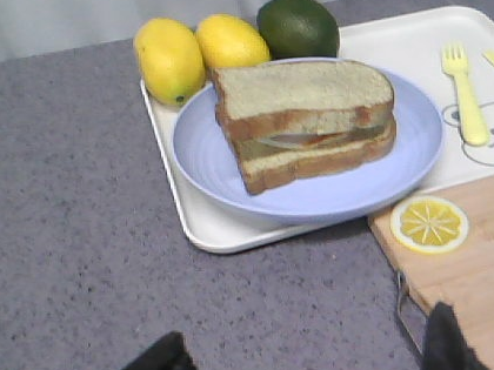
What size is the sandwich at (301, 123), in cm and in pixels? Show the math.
True size ≈ 13.4 cm
Edges: (223, 133), (391, 112)
Size in pixels = √((391 − 223)² + (133 − 112)²) = 169 px
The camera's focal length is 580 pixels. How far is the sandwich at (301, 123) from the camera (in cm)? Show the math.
Depth = focal length × true size / size in pixels = 580 × 13.4 / 169 = 46.0 cm
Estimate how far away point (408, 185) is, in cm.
42.3
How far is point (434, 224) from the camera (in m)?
0.426
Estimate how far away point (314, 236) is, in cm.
45.0
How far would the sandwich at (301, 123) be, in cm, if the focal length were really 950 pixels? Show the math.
Depth = focal length × true size / size in pixels = 950 × 13.4 / 169 = 75.3 cm
